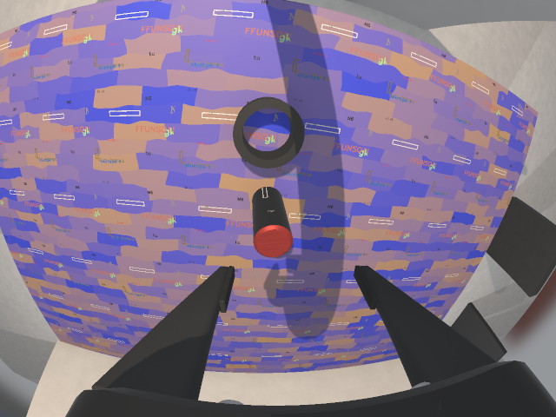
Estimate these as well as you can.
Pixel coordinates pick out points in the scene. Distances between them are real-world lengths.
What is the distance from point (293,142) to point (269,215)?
4.4 inches
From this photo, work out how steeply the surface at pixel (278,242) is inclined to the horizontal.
0°
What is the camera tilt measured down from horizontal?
61°
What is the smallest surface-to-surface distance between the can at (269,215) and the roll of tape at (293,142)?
1.9 inches
